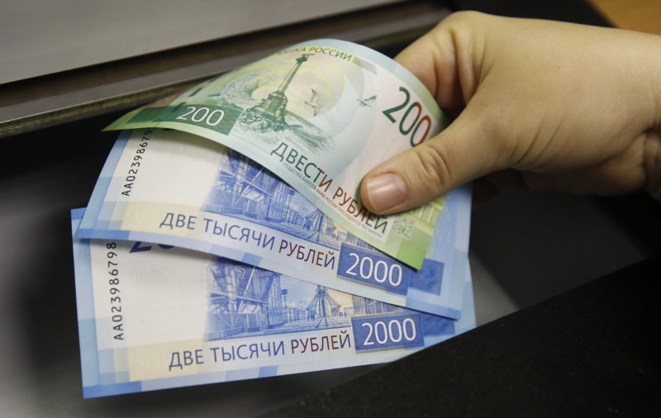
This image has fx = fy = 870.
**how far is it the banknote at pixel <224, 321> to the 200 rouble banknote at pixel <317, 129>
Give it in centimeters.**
8.1cm

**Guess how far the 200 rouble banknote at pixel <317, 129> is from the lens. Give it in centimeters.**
33.6cm

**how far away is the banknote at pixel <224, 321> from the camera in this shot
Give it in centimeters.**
31.7cm

